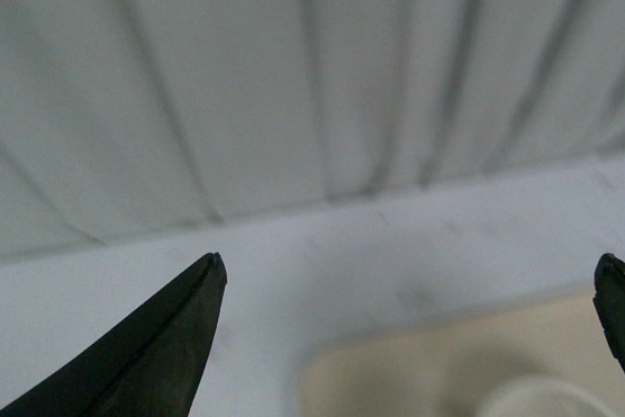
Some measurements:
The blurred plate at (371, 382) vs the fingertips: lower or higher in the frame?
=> lower
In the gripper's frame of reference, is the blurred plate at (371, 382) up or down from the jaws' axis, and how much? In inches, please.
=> 9.6 in down
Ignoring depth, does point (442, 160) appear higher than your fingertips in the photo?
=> yes
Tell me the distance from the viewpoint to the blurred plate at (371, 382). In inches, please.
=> roughly 13.4 in
